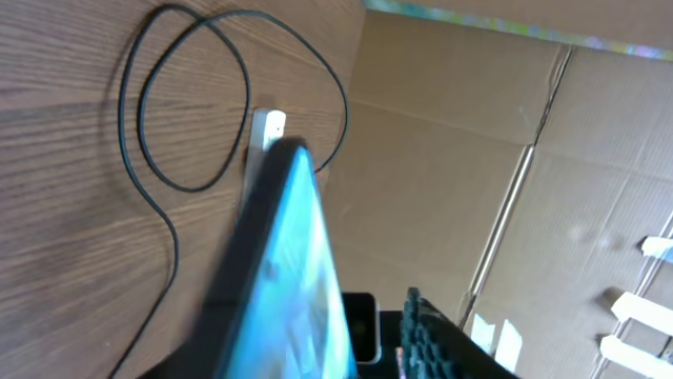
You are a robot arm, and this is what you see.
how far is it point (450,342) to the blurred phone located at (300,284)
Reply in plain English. Somewhere around 32 millimetres.
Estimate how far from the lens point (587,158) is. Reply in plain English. Depth: 716 millimetres.
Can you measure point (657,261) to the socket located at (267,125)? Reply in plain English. roughly 837 millimetres
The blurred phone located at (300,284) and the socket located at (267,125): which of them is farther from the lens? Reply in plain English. The socket.
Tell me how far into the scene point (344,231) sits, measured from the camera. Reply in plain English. Maybe 928 millimetres.
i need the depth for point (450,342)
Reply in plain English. 67 millimetres.
